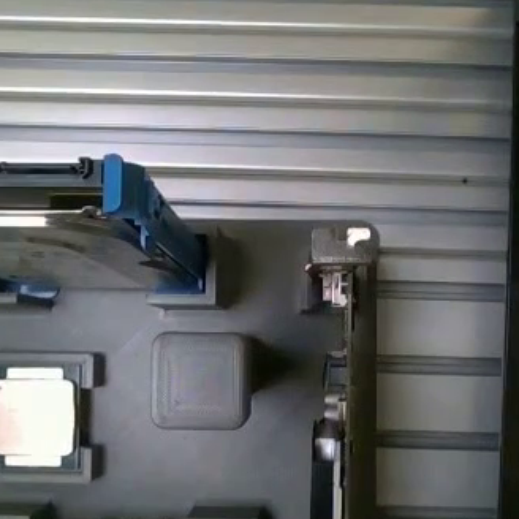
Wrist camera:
how wide the grey holder near column 200, row 377 is?
Options: 4 cm | 3 cm
3 cm
The grey holder near column 200, row 377 or the slatted aluminium table near column 220, row 76: which one is nearer the camera?
Options: the slatted aluminium table | the grey holder
the grey holder
Farther one, the square processor chip near column 34, row 416 or the gpu near column 350, row 393?
Options: the gpu | the square processor chip
the square processor chip
The square processor chip near column 34, row 416 from the gpu near column 350, row 393, distance?
Options: 31 cm | 16 cm | 8 cm
16 cm
